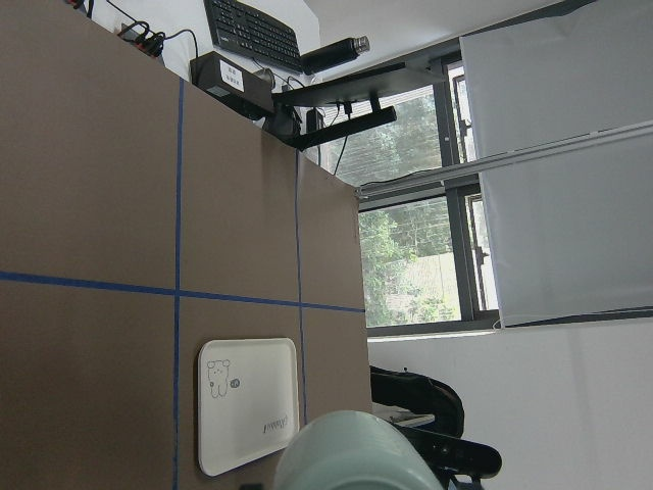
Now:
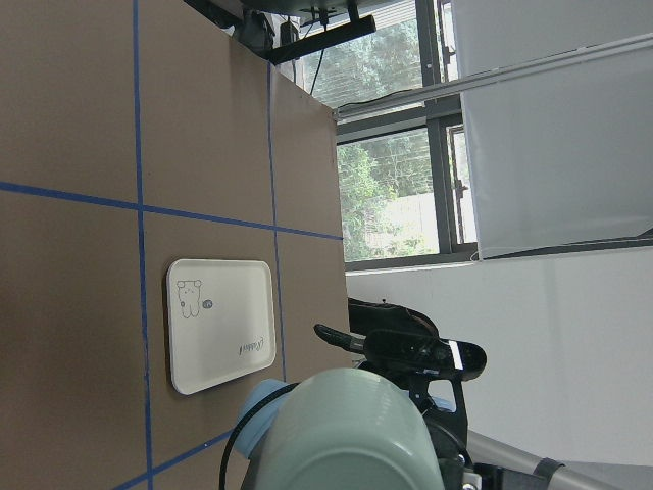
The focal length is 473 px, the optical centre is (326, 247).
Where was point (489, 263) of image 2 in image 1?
[511, 332]
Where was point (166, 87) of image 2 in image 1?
[205, 180]
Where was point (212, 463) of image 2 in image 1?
out of view
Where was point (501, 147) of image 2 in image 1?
[520, 216]
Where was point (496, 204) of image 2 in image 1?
[517, 272]
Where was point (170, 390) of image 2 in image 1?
[197, 472]
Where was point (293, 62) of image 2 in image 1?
[318, 146]
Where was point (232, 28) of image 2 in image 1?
[263, 119]
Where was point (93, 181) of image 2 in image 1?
[137, 271]
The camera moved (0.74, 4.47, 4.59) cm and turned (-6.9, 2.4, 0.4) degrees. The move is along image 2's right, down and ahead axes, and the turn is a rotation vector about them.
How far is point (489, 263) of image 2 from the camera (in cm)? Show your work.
In image 1: (511, 332)
Lens distortion: small
Corrected for the turn = (511, 332) rotated by (6.9, -2.4, -0.4) degrees = (486, 272)
Shift in y = 272 − 263 = 9 px, too small to triangulate
Depth by eye ≈ 232.3 cm
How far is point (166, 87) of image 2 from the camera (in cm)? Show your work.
In image 1: (205, 180)
Lens distortion: small
Corrected for the turn = (205, 180) rotated by (6.9, -2.4, -0.4) degrees = (180, 120)
Shift in y = 120 − 87 = 33 px
Pixels from centre = 120 − 247 = -127 px
Depth = (focal length × move down − pixels from centre × move ahead) ÷ shift = (473 × 4.47 − (-127) × 4.59) ÷ 33 = (2114.31 − (-582.93)) ÷ 33 = 2697.24 ÷ 33 = 81.7 cm
